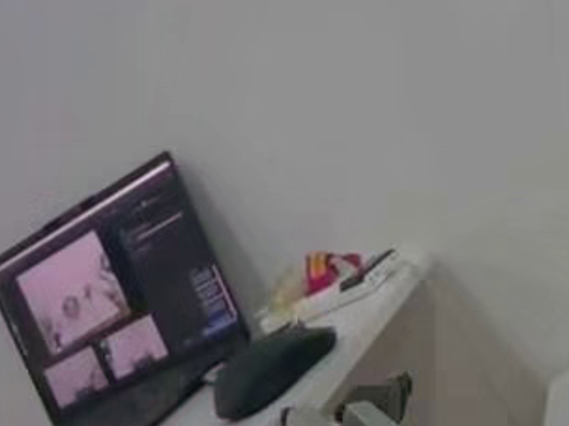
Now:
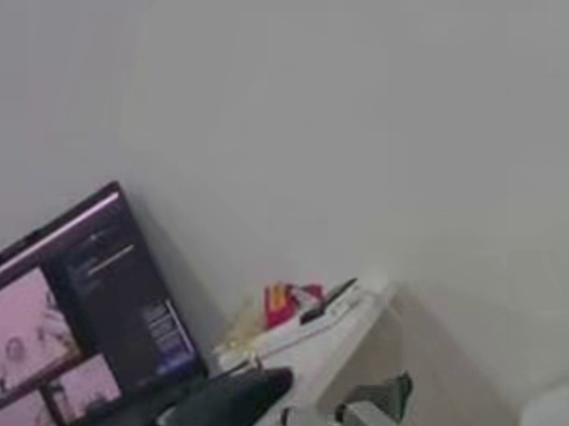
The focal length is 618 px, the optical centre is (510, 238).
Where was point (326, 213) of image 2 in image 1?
[366, 186]
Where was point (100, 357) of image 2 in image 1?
[148, 318]
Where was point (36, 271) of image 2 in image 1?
[91, 235]
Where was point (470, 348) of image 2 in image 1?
[501, 321]
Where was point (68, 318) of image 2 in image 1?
[120, 280]
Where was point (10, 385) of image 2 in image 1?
[65, 341]
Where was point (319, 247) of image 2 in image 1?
[358, 219]
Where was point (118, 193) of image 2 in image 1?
[169, 162]
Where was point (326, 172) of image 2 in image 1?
[367, 146]
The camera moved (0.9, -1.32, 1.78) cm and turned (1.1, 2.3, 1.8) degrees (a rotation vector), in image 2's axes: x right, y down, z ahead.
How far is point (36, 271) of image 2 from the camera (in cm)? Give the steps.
Match in image 1: (91, 235)
Lens distortion: too large to triangulate
Depth ≈ 73.9 cm
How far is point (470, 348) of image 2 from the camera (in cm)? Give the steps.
Match in image 1: (501, 321)
Lens distortion: small
Corrected for the turn = (501, 321) rotated by (-1.1, -2.3, -1.8) degrees = (479, 334)
Parallax in y = 334 - 348 = -14 px
Pixels from centre = 334 - 238 = 96 px
Depth = (focal length · move down - pixels from centre · move ahead) / parallax = (618 · (-1.32) - 96 · 1.78) / (-14) = (-815.76 - 170.88) / (-14) = -986.64 / (-14) = 70.5 cm
